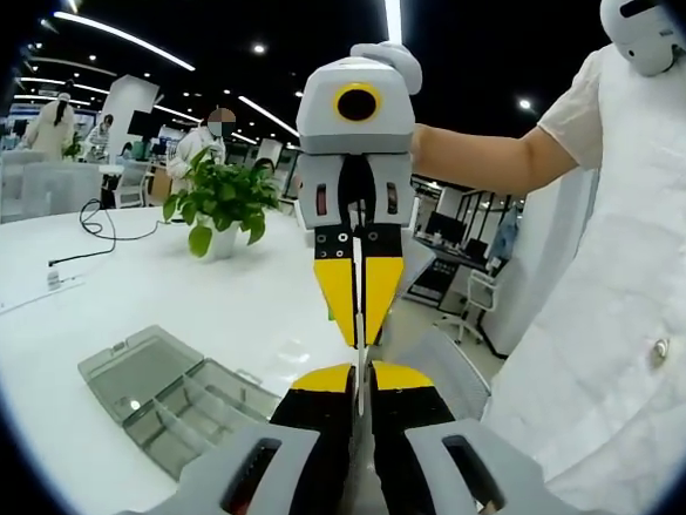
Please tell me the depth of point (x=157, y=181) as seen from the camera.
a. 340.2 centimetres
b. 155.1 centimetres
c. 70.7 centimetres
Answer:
a
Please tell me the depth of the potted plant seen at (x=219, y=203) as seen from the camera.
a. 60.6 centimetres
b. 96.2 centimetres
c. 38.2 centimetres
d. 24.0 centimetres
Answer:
a
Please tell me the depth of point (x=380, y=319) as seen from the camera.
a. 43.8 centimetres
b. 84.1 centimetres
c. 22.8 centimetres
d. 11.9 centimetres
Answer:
d
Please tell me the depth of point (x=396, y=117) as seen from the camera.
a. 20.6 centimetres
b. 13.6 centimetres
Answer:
b
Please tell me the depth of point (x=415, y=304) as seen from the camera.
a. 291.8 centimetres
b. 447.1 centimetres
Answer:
a
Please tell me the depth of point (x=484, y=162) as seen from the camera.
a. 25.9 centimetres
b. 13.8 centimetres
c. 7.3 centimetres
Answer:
a
